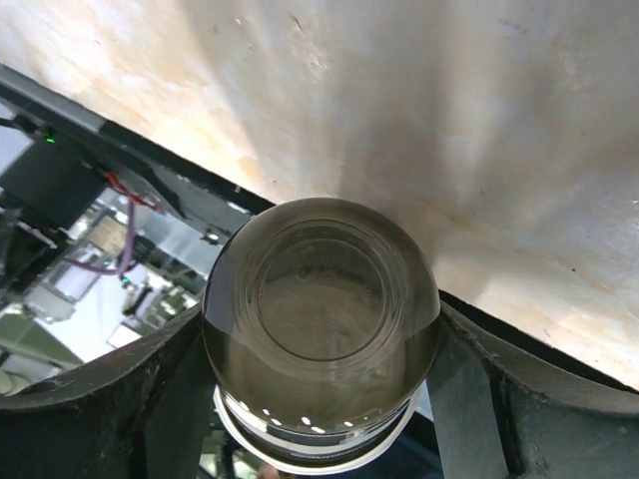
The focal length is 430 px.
So how far is the point at 91,232 from the point at 507,97, in cm? Reply in plain English. Around 75 centimetres.
So how far is the point at 410,140 from the point at 550,140, in cm? Reply in plain English. Around 3 centimetres.
So how far is the point at 208,380 from the point at 333,339, in cm? Reply in plain English. Around 4 centimetres.
Of the two, the point at 564,311 and the point at 410,140, which one is farther back? Reply in plain English. The point at 564,311, it's more distant.
Tell me how far into the scene the point at 208,380 sits, measured from the camera. [cm] Reply in plain English. I'd estimate 12 centimetres.
Order the point at 550,140 and the point at 91,232 by distance to the camera: which is closest? Reply in plain English. The point at 550,140 is in front.
which one is more distant the point at 333,339 or the point at 507,97
Reply in plain English. I'd go with the point at 333,339.
